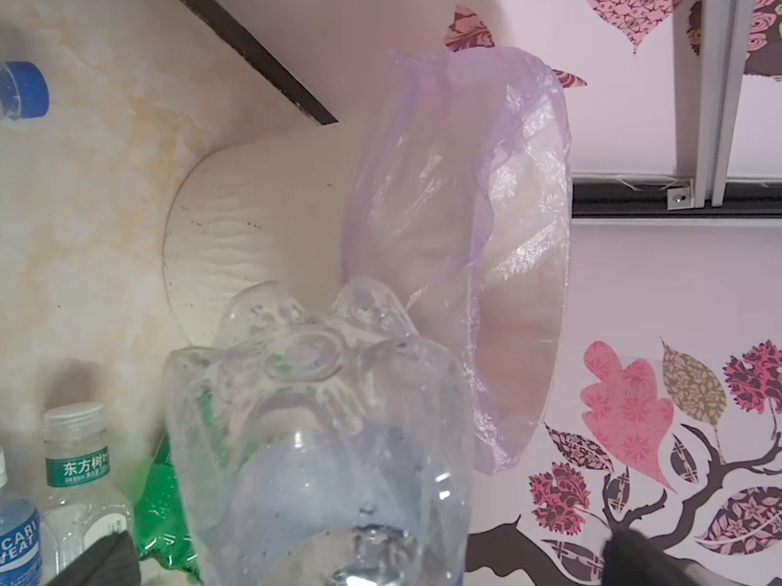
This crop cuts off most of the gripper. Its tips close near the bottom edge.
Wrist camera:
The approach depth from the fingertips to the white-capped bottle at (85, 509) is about 18.4 centimeters.
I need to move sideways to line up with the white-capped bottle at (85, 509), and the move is 19.4 centimeters to the left.
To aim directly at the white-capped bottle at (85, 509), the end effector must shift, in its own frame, down.
